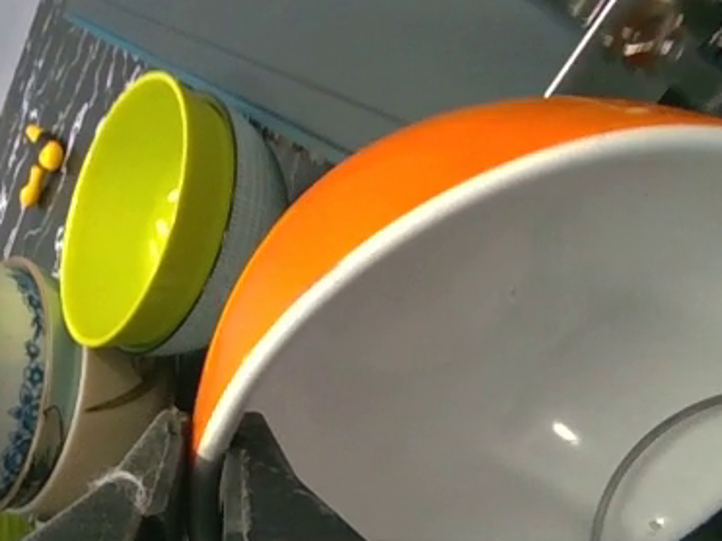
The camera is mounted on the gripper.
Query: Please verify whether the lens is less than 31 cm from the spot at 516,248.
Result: yes
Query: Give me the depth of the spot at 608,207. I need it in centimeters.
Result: 14.5 cm
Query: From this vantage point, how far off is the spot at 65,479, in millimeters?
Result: 352 mm
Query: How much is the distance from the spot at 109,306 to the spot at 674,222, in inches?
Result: 10.3 in
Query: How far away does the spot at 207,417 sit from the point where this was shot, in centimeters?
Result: 12.2 cm
